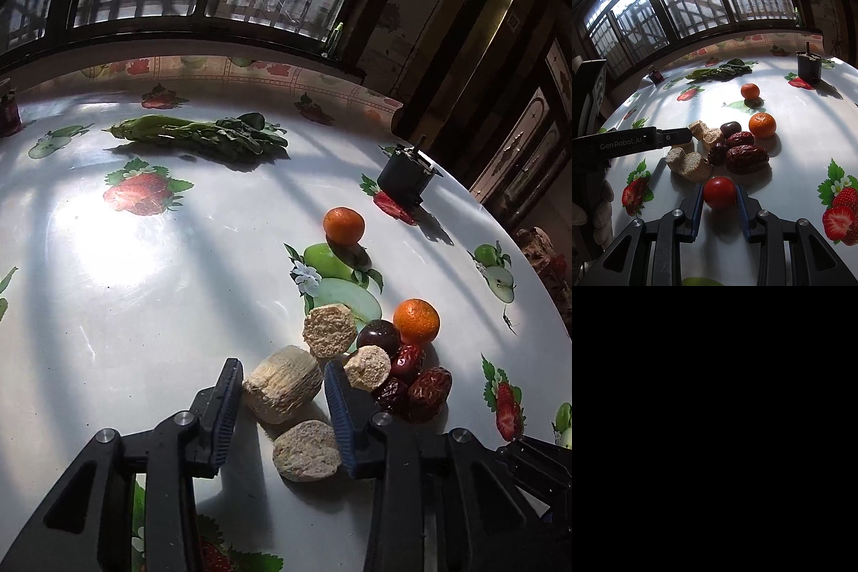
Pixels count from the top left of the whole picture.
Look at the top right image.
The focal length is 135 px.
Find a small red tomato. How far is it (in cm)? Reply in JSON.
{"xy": [720, 195], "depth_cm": 10.1}
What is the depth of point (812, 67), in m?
0.179
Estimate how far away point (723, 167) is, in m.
0.147
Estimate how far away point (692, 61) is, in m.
0.497
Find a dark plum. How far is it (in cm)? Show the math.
Pixel: (730, 128)
Edges: (722, 133), (740, 124)
Size in pixels = √((740 − 722)² + (133 − 124)²) = 20 px
True size ≈ 2.3 cm
Distance from the camera = focal length × true size / size in pixels = 135 × 2.3 / 20 = 15.5 cm
